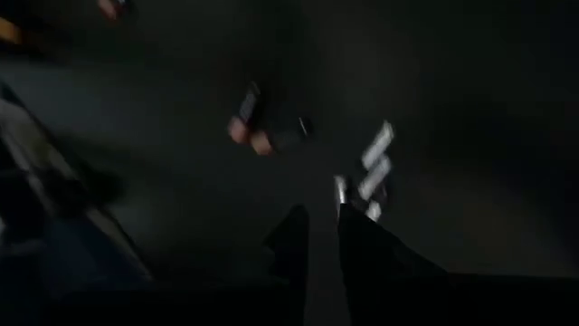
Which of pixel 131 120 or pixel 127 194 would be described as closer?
pixel 131 120

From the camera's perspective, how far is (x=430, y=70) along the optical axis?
0.604 ft

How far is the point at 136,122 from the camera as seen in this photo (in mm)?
335

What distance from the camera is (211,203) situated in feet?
0.983

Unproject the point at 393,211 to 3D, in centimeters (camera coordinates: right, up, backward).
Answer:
(7.3, -3.3, -21.1)

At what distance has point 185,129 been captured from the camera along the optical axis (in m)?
0.299

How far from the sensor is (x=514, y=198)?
0.175 metres

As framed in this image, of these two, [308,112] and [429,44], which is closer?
[429,44]

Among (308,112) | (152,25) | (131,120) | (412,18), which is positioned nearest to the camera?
(412,18)

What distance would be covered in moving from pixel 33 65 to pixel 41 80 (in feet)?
0.090

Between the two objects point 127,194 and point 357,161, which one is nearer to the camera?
point 357,161

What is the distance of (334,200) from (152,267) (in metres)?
0.274

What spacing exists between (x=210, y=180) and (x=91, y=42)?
0.766 ft

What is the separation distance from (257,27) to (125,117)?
20.6 centimetres

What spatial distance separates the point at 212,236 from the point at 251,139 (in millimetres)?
120

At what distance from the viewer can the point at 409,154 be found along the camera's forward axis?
19.9 cm

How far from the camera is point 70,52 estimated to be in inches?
14.79

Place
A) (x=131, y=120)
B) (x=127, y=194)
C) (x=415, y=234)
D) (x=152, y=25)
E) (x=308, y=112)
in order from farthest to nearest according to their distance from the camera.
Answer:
1. (x=127, y=194)
2. (x=131, y=120)
3. (x=152, y=25)
4. (x=308, y=112)
5. (x=415, y=234)

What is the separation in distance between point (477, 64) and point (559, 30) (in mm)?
38

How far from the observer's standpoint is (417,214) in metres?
0.204

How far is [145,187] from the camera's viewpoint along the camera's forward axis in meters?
0.349

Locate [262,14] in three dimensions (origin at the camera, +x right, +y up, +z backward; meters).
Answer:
(-0.023, 0.120, -0.233)

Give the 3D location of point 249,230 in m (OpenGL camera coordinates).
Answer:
(-0.041, -0.063, -0.281)
